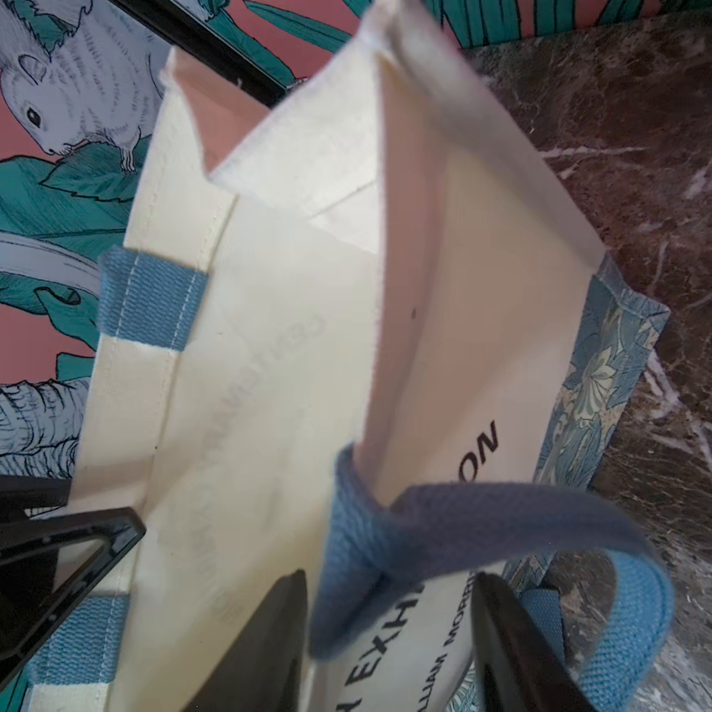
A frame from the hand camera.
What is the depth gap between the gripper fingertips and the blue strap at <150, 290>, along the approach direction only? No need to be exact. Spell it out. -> Four inches.
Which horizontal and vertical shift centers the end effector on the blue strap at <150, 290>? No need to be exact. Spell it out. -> Four inches to the left; one inch up.
